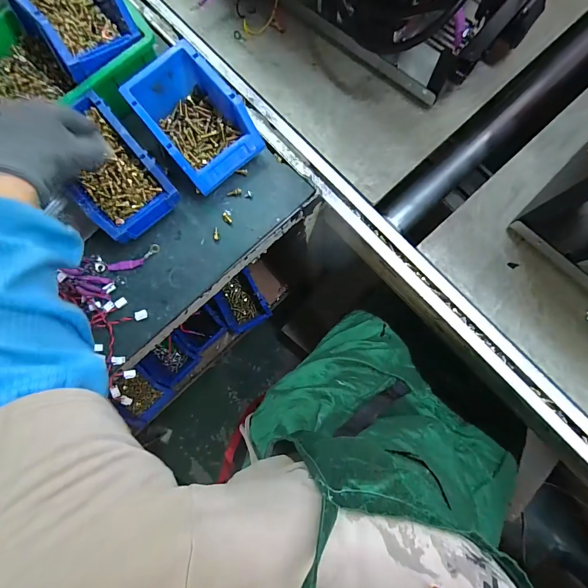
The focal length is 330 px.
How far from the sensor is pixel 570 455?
42.5 cm

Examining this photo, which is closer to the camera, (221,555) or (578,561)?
(221,555)

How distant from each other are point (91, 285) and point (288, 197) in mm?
293

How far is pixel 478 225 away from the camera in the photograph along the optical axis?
0.453 meters

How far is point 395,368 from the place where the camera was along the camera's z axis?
0.548 m

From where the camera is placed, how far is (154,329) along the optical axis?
444 millimetres

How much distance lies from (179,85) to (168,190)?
0.156 meters

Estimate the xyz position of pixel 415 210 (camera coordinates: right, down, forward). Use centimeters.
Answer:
(17.8, -12.2, 48.8)

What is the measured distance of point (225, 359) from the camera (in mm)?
1170

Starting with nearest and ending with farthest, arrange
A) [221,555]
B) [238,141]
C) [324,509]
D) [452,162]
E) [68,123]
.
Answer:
[221,555] < [324,509] < [68,123] < [238,141] < [452,162]

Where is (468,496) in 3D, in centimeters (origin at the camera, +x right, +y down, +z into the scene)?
(23.0, 26.7, 44.0)

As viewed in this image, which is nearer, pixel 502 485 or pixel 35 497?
pixel 35 497

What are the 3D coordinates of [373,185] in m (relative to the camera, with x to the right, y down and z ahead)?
(0.112, -0.152, 0.467)

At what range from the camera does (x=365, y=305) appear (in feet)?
2.387

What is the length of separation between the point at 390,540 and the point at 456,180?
18.12 inches

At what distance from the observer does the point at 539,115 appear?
476 mm

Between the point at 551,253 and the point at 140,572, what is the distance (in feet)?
1.655

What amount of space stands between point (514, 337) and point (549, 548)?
1040mm

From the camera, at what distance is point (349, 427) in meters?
0.458

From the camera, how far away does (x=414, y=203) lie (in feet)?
1.591

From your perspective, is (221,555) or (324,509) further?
(324,509)

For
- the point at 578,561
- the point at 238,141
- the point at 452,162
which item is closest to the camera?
the point at 238,141

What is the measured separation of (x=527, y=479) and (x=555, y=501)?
234mm
